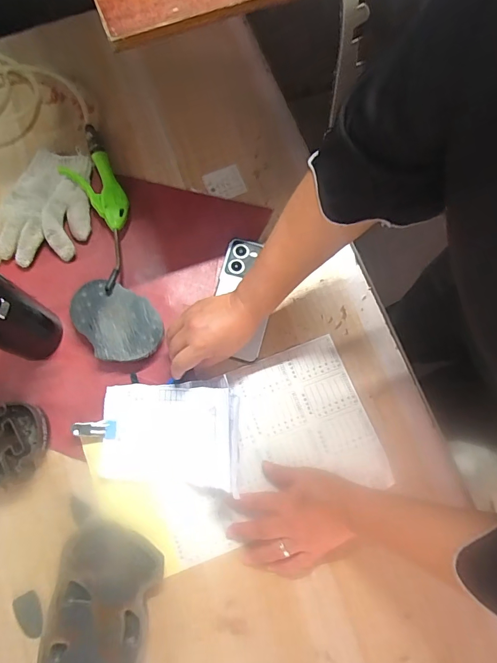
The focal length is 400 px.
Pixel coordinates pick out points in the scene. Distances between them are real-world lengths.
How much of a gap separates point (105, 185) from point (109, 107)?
15.0 cm

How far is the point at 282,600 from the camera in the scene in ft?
1.542

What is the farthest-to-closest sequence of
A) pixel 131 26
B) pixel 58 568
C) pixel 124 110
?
pixel 124 110, pixel 58 568, pixel 131 26

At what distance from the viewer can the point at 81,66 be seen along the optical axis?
2.052 ft

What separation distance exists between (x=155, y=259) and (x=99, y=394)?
20.3 centimetres

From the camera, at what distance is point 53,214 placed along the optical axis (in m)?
0.549

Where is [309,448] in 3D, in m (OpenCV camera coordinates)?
(0.075, 0.147, 0.507)

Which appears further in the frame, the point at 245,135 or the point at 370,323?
the point at 245,135

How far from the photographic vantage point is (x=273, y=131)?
0.617 meters

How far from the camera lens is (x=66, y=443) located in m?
0.492

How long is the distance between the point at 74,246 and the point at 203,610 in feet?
1.638

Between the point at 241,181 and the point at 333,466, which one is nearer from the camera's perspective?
the point at 333,466

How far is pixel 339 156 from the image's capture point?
1.182 feet

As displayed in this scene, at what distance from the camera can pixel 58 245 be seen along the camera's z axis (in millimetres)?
546

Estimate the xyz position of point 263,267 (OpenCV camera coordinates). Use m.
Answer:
(0.015, -0.069, 0.434)

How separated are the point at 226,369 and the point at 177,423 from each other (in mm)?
95

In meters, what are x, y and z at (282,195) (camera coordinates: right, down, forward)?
(0.047, -0.200, 0.595)

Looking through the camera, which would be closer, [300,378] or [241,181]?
[300,378]

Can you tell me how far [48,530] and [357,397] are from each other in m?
0.418

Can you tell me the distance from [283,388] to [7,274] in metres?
0.425

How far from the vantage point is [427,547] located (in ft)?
1.198

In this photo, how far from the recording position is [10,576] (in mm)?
454

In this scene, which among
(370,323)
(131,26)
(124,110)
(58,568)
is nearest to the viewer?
(131,26)
